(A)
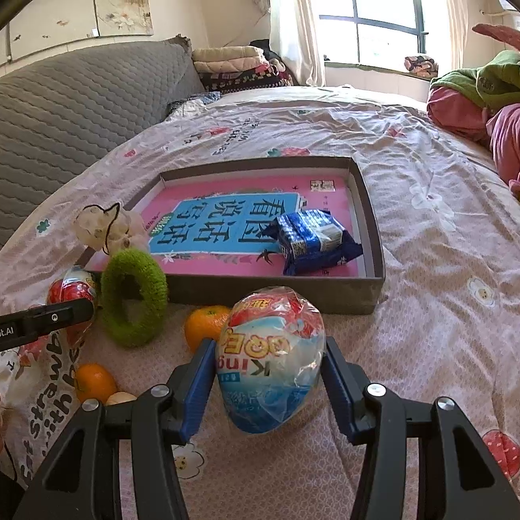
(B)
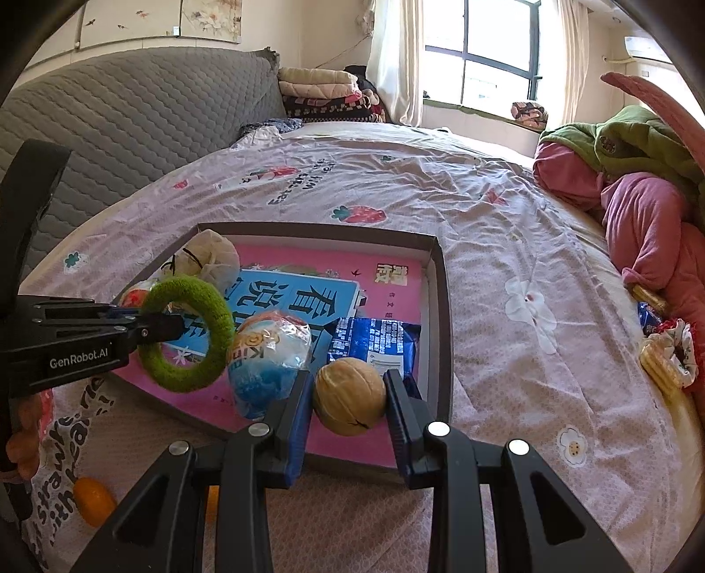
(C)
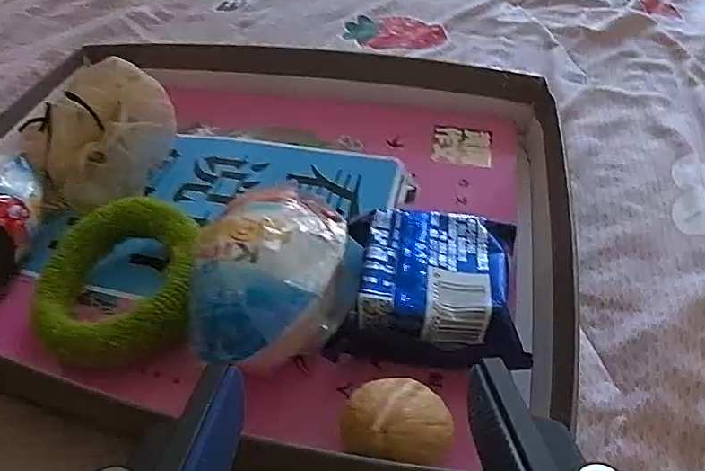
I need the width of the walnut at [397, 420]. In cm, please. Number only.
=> 3.2
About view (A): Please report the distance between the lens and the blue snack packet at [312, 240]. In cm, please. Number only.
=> 18.0
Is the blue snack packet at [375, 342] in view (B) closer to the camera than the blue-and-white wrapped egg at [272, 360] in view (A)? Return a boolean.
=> False
